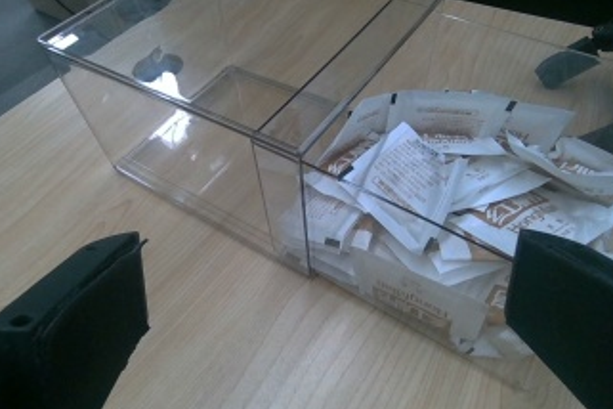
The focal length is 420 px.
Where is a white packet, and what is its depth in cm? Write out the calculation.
Position in the image: (549, 211)
Opposite edges: (468, 231), (612, 208)
Apparent span = sqrt((612 - 468)^2 + (231 - 208)^2) = 146 px
True span: about 7.2 cm
Depth = focal length * true span / apparent span = 420 * 7.2 / 146 = 20.7 cm
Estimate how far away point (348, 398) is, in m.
0.22
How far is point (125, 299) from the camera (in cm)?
8.2
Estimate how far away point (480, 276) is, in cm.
18.8
